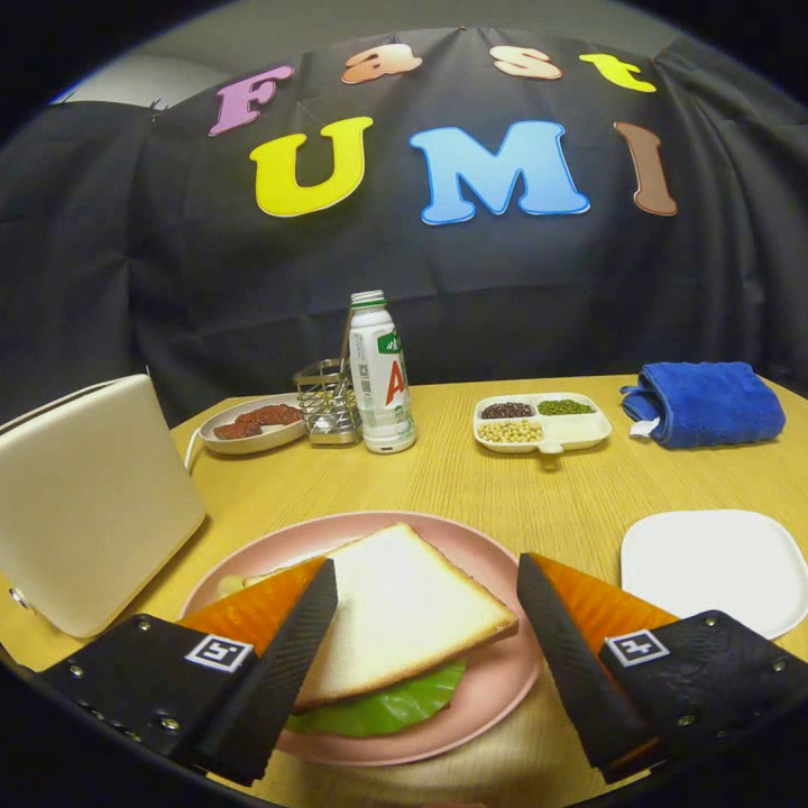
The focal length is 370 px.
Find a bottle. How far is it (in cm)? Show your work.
Position in the image: (379, 376)
Edge pixels: (351, 377), (406, 368)
Span in the image = sqrt((406 - 351)**2 + (377 - 368)**2) = 56 px
Physical span ~ 6.3 cm
Distance = focal length * physical span / span in the image = 370 * 6.3 / 56 = 41.6 cm
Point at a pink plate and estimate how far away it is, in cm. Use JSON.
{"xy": [487, 686], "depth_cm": 12.7}
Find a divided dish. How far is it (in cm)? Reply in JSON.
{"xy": [542, 423], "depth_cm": 43.1}
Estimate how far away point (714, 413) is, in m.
0.32
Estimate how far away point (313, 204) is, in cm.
66.9
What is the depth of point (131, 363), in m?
0.80
